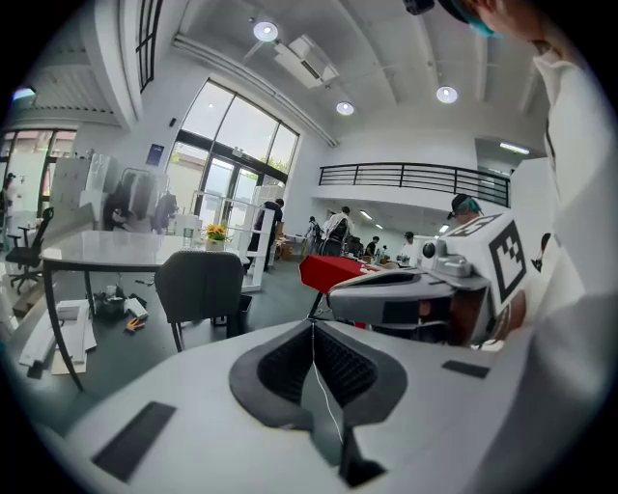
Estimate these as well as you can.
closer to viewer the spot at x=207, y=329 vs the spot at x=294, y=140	spot at x=207, y=329
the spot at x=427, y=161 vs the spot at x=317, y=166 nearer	spot at x=427, y=161
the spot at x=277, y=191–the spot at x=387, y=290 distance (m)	3.6
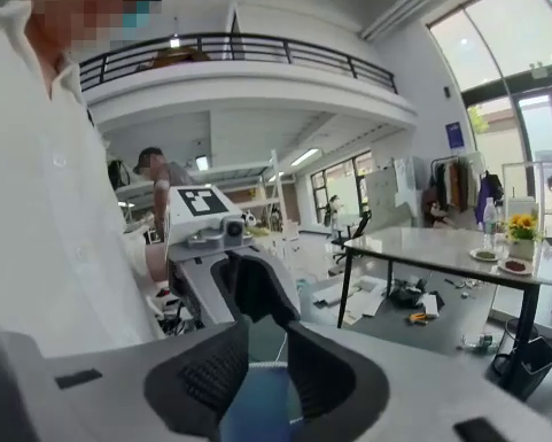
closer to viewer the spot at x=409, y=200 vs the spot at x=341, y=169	spot at x=409, y=200
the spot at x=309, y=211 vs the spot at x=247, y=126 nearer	spot at x=247, y=126
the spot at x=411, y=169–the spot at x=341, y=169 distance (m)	2.5
